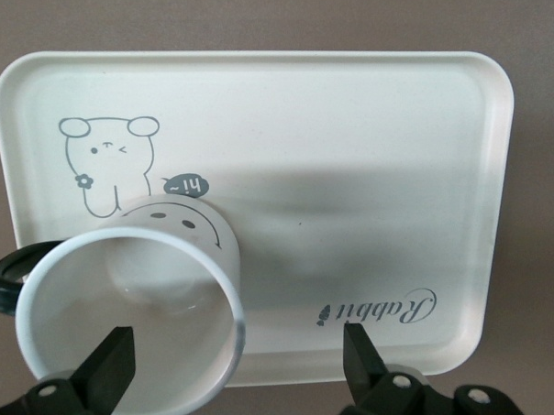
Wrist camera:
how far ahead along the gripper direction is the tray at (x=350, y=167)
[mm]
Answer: 72
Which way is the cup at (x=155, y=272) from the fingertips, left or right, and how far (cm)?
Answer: 6.1 to the left
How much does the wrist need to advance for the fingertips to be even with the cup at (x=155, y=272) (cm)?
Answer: 7.0
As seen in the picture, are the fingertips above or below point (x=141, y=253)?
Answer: below
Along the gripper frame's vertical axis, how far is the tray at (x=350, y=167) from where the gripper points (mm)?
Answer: 77 up
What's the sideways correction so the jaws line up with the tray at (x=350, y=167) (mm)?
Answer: 66 to the right
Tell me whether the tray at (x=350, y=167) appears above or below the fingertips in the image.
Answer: above
